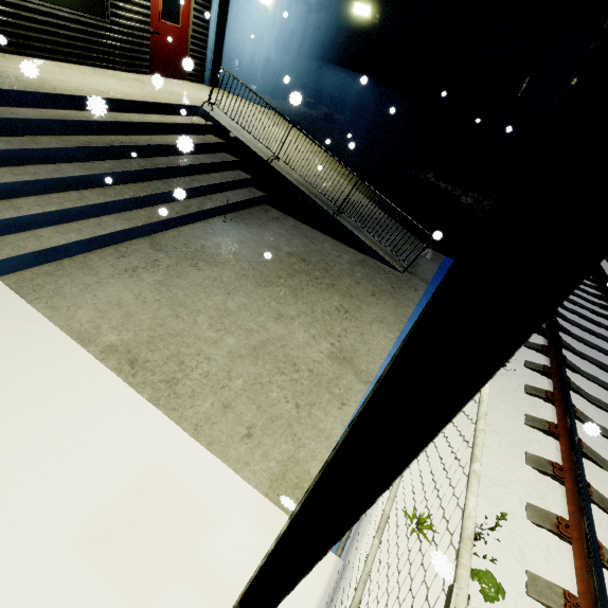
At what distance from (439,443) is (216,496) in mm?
2761

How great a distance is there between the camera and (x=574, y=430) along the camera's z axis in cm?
457

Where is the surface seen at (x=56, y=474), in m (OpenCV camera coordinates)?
(-1.93, 1.33, 2.56)

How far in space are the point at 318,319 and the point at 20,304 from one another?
3841 millimetres

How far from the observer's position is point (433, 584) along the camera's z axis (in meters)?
2.91

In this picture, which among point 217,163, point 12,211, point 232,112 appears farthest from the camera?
point 232,112

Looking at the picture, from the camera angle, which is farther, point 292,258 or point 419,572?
point 292,258

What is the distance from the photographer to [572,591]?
10.2 feet

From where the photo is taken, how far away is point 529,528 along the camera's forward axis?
350 centimetres

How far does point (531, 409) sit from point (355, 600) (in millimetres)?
4600

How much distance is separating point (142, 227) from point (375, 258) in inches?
195

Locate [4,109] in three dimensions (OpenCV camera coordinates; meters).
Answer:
(-4.72, -3.06, 5.27)

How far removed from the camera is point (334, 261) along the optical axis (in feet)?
23.9

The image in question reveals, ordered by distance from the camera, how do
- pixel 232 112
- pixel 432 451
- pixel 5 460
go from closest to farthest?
pixel 5 460
pixel 432 451
pixel 232 112

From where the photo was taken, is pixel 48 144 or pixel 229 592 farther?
pixel 48 144

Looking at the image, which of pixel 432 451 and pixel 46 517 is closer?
pixel 46 517

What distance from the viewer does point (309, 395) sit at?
414 cm

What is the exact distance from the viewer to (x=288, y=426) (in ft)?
12.1

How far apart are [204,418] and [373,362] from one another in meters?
2.57

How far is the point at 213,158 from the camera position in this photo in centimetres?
811

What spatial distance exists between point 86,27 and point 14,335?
8583 millimetres

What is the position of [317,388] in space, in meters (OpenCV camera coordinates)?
(0.16, 1.07, 4.27)

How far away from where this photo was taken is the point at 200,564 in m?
2.40
